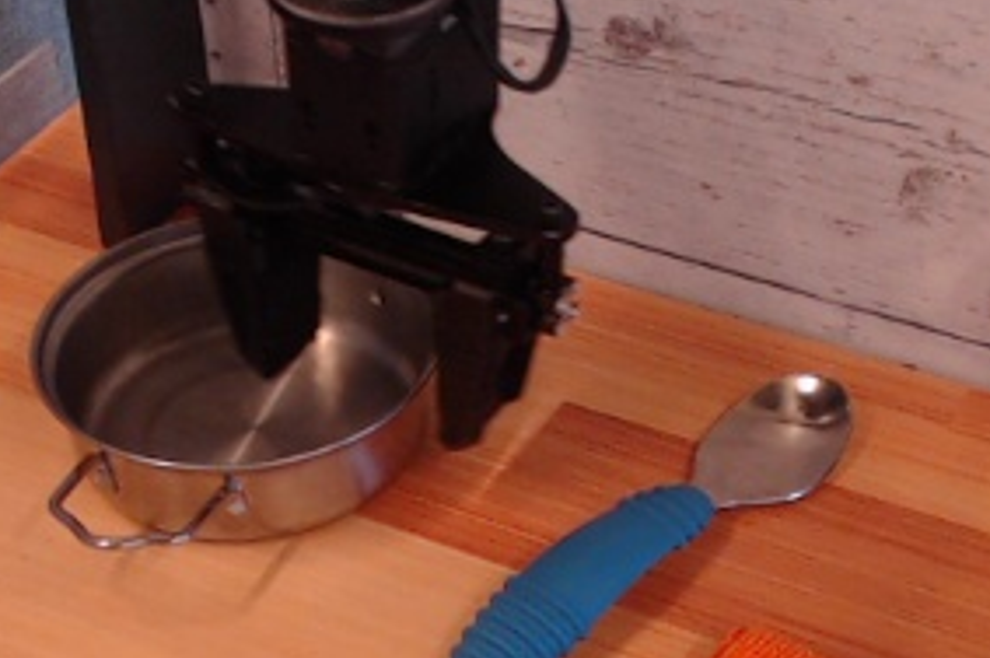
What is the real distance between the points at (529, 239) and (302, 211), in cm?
6.2
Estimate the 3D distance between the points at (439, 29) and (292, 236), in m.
0.069
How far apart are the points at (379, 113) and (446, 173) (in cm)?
2.6
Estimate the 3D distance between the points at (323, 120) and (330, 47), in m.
0.019
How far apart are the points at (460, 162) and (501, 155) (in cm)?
1.0
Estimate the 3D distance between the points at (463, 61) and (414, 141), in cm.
2.2
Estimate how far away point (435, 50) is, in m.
0.448
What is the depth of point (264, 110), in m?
0.481
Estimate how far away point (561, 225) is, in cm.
45.4
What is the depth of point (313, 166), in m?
0.465
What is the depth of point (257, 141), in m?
0.473
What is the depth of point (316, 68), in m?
0.446
